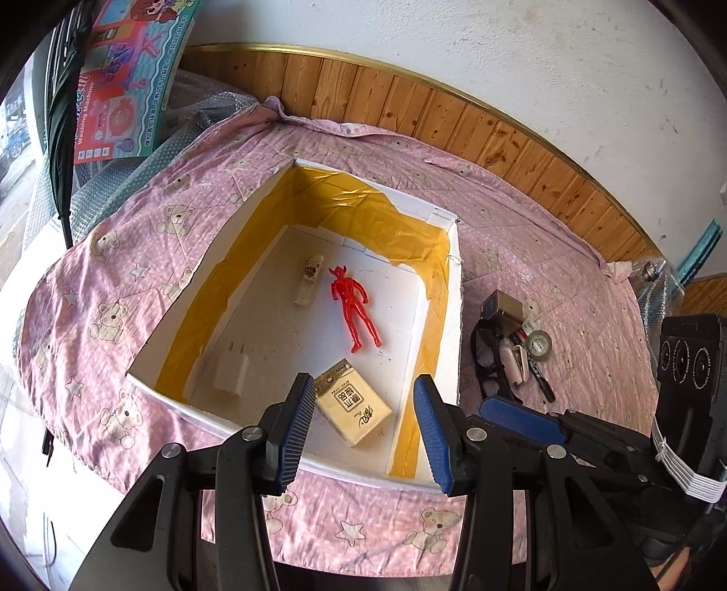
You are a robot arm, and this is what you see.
The white charger @ (x=232, y=369) lies at a distance from the wooden headboard @ (x=409, y=105) of about 68.1 centimeters.
The tissue pack @ (x=355, y=412) measures 7.5 centimeters across.
Of the white charger @ (x=232, y=369) and the wooden headboard @ (x=409, y=105), the shallower in depth is the white charger.
From the viewpoint of this photo, the white tube @ (x=311, y=280) is 35.5 centimeters away.
The picture puts the white cardboard box @ (x=181, y=300) at a depth of 18.8 centimeters.
